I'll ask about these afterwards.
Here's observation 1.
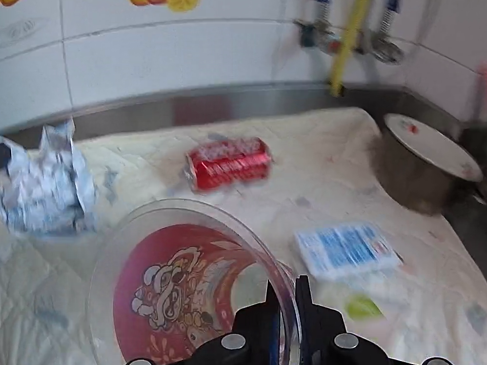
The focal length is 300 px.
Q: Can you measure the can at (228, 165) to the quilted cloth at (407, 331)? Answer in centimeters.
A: The direct distance between the can at (228, 165) and the quilted cloth at (407, 331) works out to 29.8 cm.
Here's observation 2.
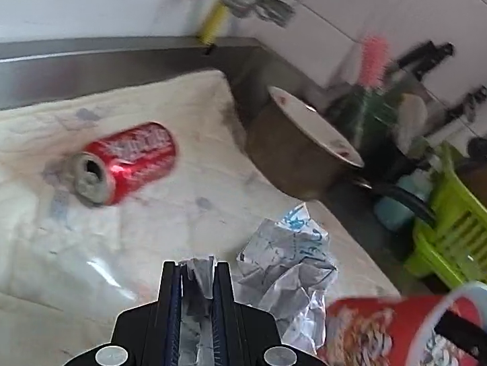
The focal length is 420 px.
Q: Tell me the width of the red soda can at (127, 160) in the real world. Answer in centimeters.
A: The real width of the red soda can at (127, 160) is roughly 5.8 cm.
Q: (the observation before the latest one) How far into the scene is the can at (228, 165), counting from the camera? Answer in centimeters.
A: The can at (228, 165) appears at a camera distance of 38.6 cm.
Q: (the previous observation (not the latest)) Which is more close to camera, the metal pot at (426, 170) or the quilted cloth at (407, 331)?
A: The metal pot at (426, 170) and the quilted cloth at (407, 331) differ in depth, and the closer of them is the quilted cloth.
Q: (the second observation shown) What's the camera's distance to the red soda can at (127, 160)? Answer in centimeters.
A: The distance from the camera to the red soda can at (127, 160) is 37.5 cm.
